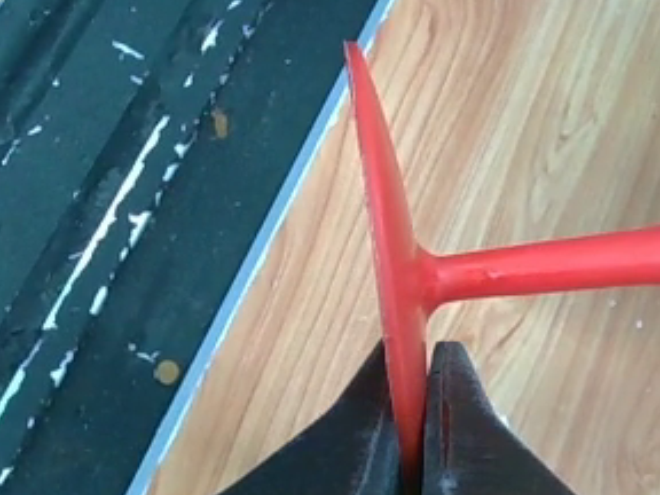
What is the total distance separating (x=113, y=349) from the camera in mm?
258

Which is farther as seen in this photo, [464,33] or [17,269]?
[464,33]

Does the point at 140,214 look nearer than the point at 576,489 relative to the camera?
Yes

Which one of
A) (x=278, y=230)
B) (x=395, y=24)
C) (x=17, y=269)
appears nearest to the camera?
(x=17, y=269)

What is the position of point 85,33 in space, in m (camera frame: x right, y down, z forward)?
(-0.067, -0.060, 0.259)

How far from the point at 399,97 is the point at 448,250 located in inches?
2.10

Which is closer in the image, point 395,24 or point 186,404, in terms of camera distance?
point 186,404

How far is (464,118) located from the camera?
11.99 inches

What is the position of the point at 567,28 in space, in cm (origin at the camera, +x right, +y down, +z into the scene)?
(9.0, -8.3, 32.8)

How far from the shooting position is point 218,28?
274mm

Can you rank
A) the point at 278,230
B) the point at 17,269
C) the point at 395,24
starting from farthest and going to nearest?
1. the point at 395,24
2. the point at 278,230
3. the point at 17,269

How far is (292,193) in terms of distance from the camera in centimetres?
27.6

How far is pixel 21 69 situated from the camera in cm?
25.1

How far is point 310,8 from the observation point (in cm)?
29.8

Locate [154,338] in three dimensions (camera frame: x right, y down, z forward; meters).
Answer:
(-0.049, 0.026, 0.263)

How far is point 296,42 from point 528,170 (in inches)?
3.60

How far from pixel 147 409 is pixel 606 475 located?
0.159 metres

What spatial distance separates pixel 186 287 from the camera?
0.883 ft

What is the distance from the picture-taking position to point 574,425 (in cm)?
30.4

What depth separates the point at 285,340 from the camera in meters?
0.268

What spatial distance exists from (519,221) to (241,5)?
11.6 centimetres

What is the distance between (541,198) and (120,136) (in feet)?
0.473
